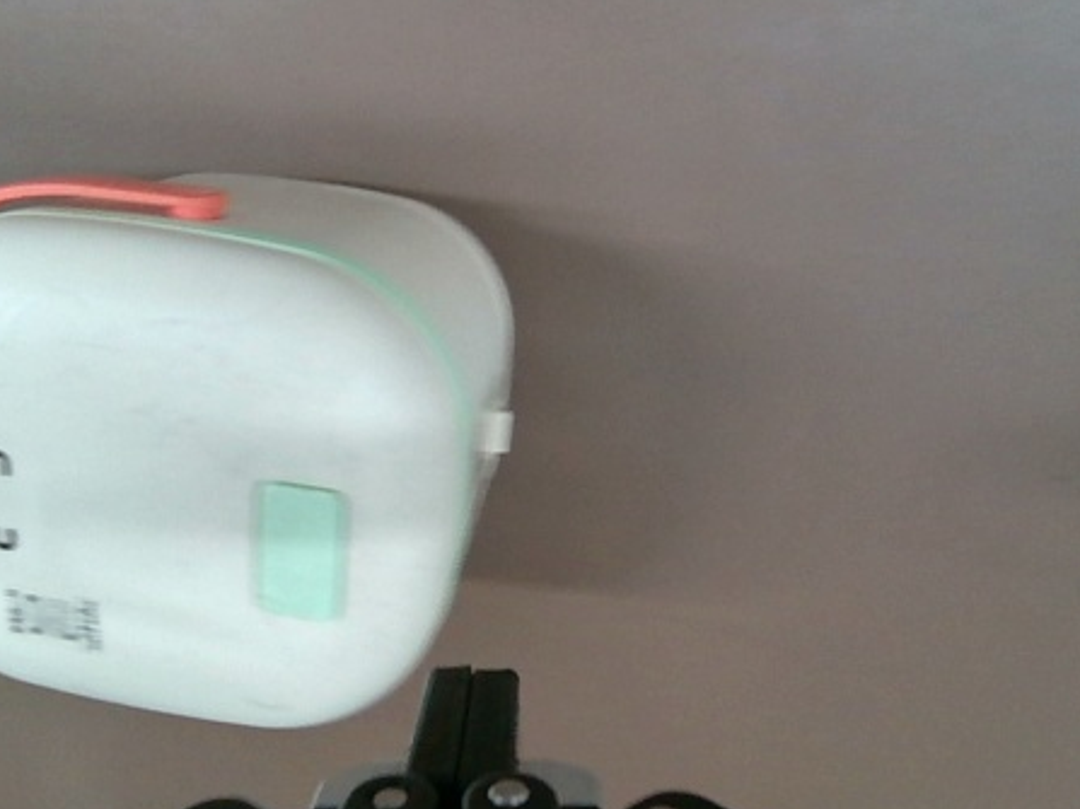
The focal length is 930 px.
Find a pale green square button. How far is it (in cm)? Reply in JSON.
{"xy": [300, 520], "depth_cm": 27.2}
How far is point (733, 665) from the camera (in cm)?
48.0
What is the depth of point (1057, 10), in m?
0.37
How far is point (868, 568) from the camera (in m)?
0.45
